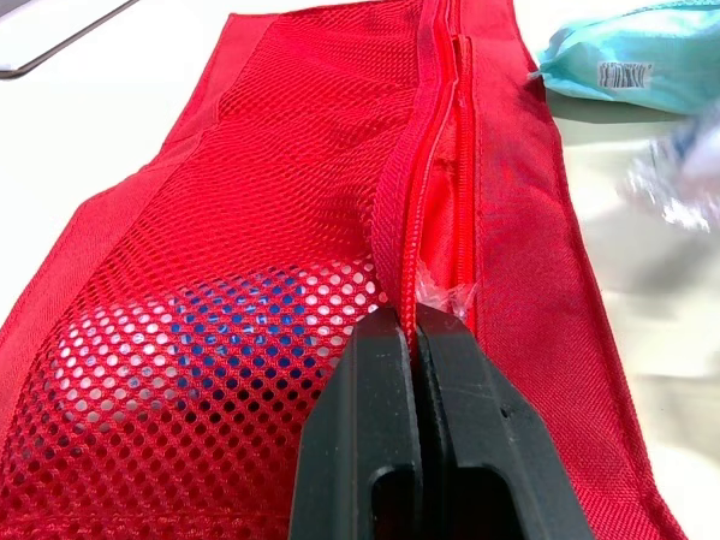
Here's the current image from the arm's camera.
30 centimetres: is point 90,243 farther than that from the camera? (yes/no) No
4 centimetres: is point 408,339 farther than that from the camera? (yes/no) Yes
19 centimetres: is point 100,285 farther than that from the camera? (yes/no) No
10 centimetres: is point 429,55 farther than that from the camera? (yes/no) Yes
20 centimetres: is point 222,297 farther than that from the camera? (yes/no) No
